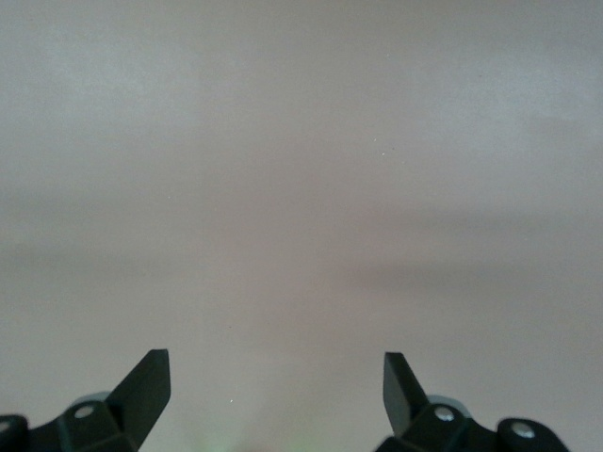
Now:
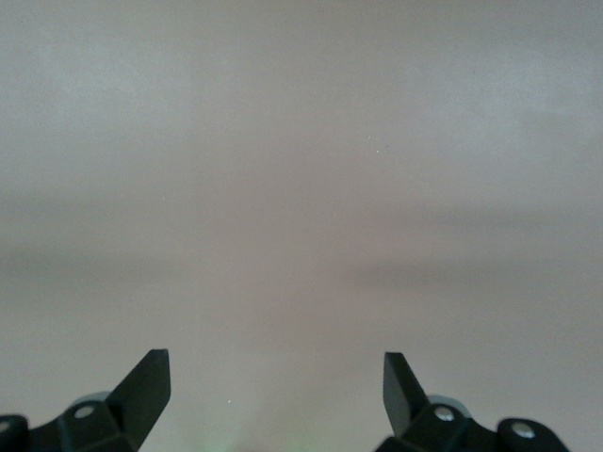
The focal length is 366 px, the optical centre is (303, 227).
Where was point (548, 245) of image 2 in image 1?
[551, 249]
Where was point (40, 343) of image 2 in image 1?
[42, 340]
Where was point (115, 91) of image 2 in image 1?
[122, 90]
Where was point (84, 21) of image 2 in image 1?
[93, 19]
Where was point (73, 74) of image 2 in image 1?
[81, 73]
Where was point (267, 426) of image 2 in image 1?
[268, 426]
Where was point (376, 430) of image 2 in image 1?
[376, 430]
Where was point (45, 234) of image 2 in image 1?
[50, 232]
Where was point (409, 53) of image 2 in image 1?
[416, 56]
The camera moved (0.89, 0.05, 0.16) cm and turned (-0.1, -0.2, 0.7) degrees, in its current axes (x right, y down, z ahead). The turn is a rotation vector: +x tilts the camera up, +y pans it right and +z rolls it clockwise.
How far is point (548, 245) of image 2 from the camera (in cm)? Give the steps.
Same point in image 1: (551, 249)
Lens distortion: small
With the camera's turn undone = (551, 249) rotated by (0.1, 0.2, -0.7) degrees = (553, 245)
Parallax in x = 553 - 548 = 5 px, too small to triangulate
Estimated depth ≈ 55.6 cm
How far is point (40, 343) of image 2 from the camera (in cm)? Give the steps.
Same point in image 1: (42, 340)
Lens distortion: small
With the camera's turn undone = (42, 340) rotated by (0.1, 0.2, -0.7) degrees = (45, 342)
Parallax in x = 45 - 40 = 5 px, too small to triangulate
Estimated depth ≈ 59.0 cm
